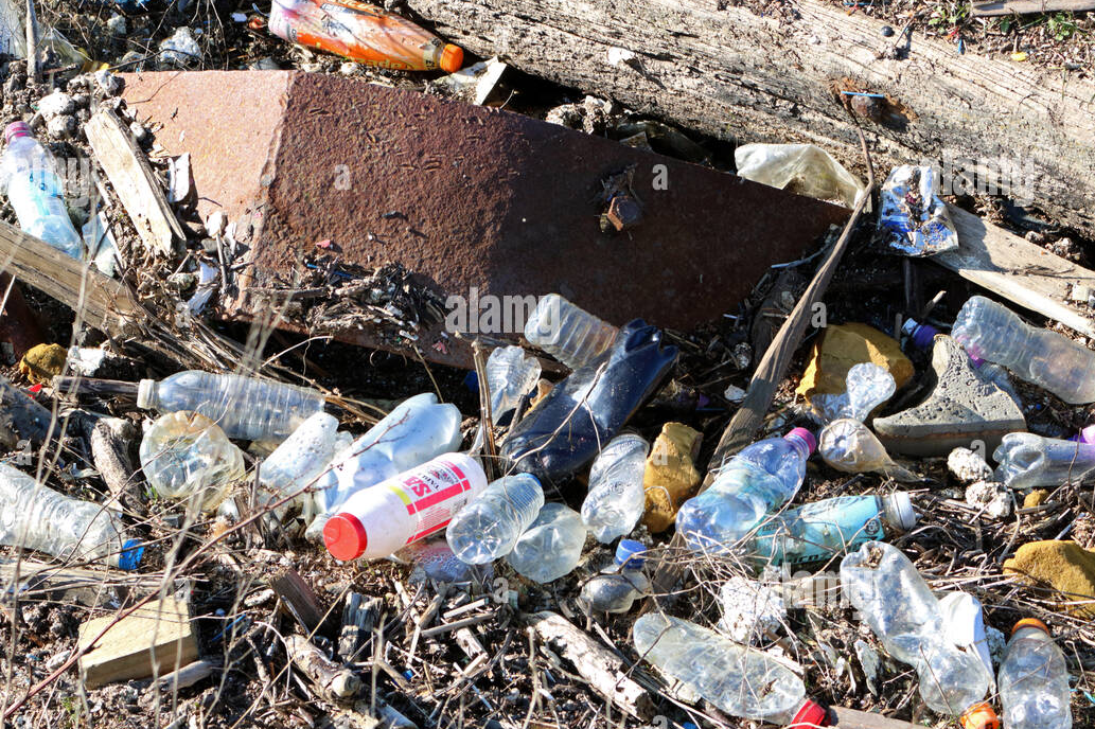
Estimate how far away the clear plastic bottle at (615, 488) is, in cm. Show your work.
Edge pixels: (630, 433), (604, 544)
Real size ≈ 27.8 cm
Size in pixels = √((630 - 604)² + (544 - 433)²) = 114 px
Focal length ≈ 1030 px
Distance = focal length · real size / size in pixels = 1030 · 27.8 / 114 = 251.2 cm
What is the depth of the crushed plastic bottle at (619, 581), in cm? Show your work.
Edge pixels: (644, 544), (586, 613)
Real size ≈ 20.4 cm
Size in pixels = √((644 - 586)² + (613 - 544)²) = 90 px
Distance = focal length · real size / size in pixels = 1030 · 20.4 / 90 = 233.5 cm
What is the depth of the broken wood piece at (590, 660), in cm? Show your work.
Edge pixels: (540, 612), (651, 717)
Real size ≈ 32.8 cm
Size in pixels = √((651 - 540)² + (717 - 612)²) = 153 px
Distance = focal length · real size / size in pixels = 1030 · 32.8 / 153 = 220.8 cm
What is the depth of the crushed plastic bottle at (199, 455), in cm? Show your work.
Edge pixels: (140, 461), (244, 461)
Real size ≈ 26.0 cm
Size in pixels = 244 - 140 = 104 px
Distance = focal length · real size / size in pixels = 1030 · 26.0 / 104 = 257.5 cm
